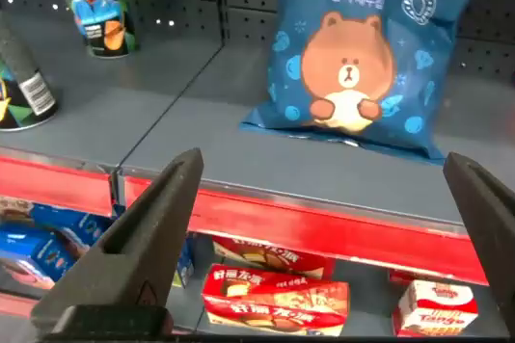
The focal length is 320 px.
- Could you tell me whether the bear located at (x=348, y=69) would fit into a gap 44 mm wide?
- Nope.
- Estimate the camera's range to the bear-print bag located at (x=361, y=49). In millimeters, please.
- It's 271 mm away.
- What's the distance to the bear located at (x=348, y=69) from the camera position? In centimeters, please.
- Approximately 27.7 cm.
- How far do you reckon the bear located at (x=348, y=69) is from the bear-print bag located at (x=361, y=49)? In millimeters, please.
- About 20 mm.
